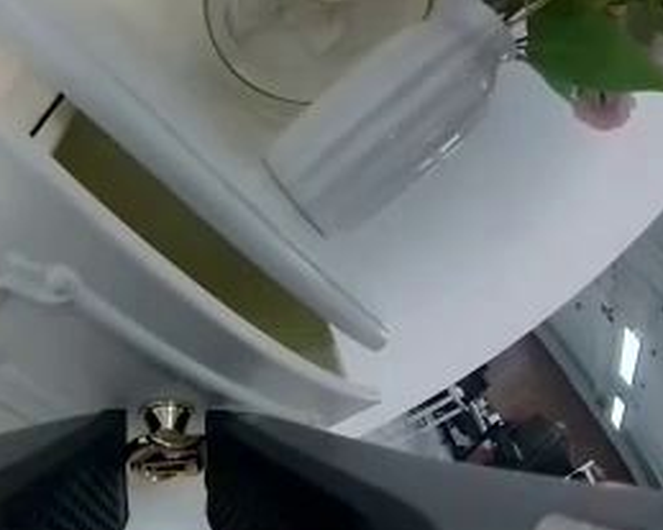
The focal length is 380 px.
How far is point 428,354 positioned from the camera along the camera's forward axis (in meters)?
0.575

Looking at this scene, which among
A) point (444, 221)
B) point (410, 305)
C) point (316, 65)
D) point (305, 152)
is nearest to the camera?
point (305, 152)

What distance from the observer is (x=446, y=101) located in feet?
0.570

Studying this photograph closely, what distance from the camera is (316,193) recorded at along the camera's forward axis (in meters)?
0.180

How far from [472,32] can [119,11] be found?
172mm

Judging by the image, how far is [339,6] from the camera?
0.647ft

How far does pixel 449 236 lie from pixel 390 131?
10.72 inches

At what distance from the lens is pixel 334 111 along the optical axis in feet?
0.577

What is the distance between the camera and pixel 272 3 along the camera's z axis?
18.2 cm

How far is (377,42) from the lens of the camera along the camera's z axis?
0.733ft

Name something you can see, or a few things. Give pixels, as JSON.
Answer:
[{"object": "drawer knob", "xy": [165, 428]}]

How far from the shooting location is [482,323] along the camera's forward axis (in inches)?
22.79

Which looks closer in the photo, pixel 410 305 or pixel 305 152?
pixel 305 152

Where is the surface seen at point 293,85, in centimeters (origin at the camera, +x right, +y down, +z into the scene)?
(-1.7, -10.6, 22.0)

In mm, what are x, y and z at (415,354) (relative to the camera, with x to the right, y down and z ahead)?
(118, 121, 561)

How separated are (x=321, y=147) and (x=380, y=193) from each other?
0.037 metres

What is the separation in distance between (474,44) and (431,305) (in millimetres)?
362

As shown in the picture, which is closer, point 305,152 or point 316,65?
point 305,152
